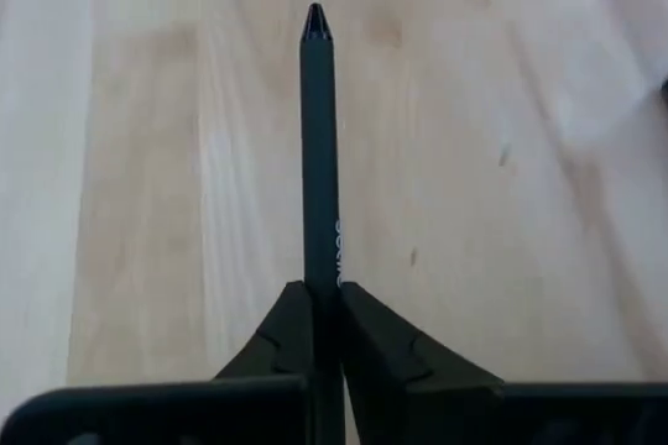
<question>displacement to the pen @ column 318, row 148, fingertip origin, gripper axes
Reply in plain English.</question>
<answer>Move the gripper 0.3 cm to the left, 3.9 cm up and 0.4 cm forward.</answer>
